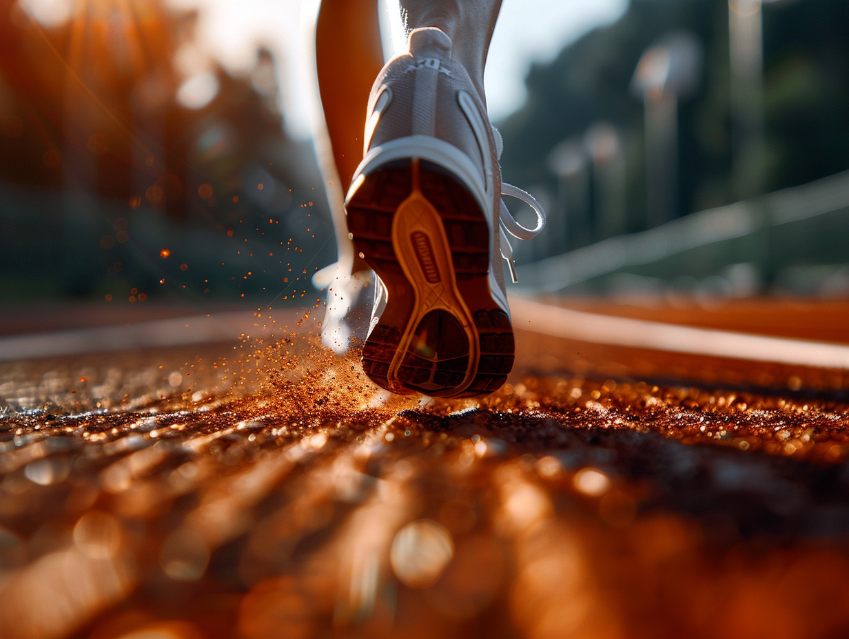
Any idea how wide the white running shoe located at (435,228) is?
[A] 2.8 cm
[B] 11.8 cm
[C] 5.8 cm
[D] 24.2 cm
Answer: [B] 11.8 cm
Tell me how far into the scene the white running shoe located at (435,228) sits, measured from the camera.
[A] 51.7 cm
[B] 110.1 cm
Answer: [A] 51.7 cm
